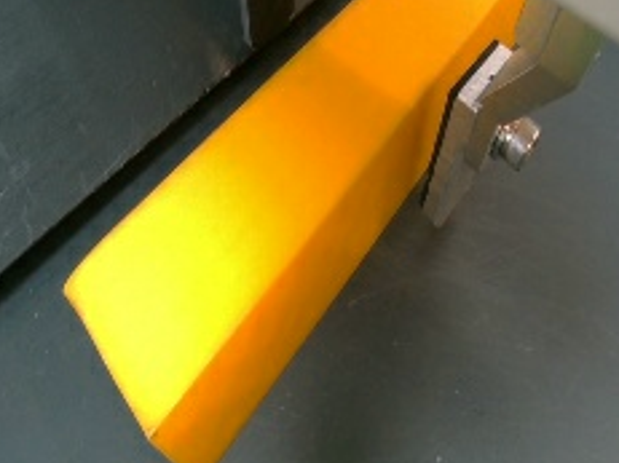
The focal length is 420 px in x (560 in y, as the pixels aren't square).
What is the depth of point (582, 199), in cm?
14.4
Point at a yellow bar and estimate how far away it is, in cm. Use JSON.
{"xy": [199, 301], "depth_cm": 9.0}
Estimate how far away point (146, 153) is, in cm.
16.0
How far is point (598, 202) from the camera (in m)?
0.143
